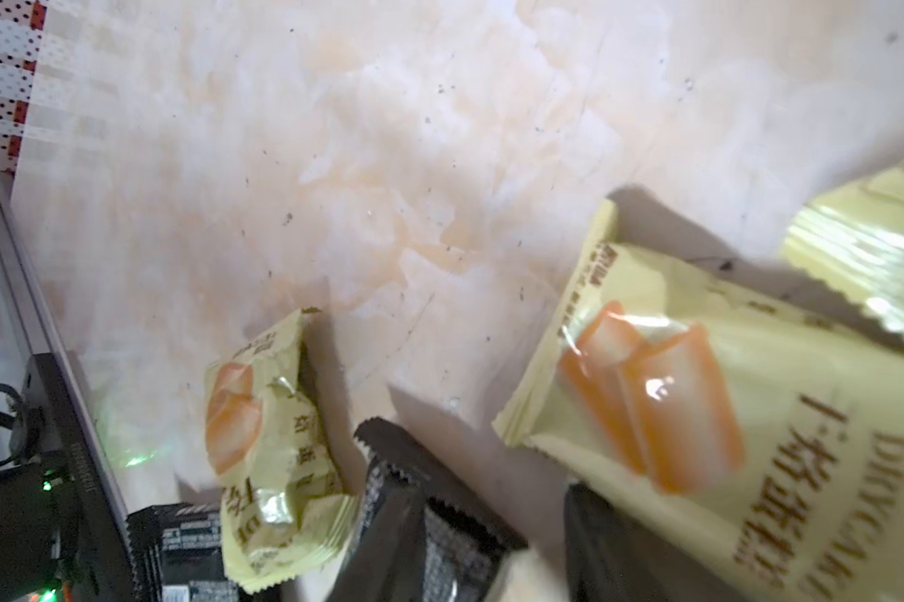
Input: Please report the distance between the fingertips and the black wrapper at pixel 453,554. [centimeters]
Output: That's about 1.6 centimeters.
